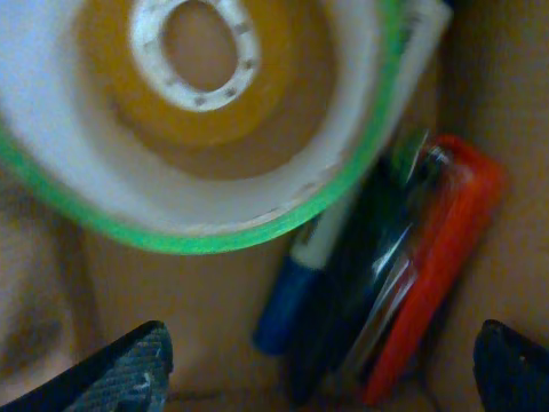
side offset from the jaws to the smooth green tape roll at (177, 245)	left: 1.3 inches
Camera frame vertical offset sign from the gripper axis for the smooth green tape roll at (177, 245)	up
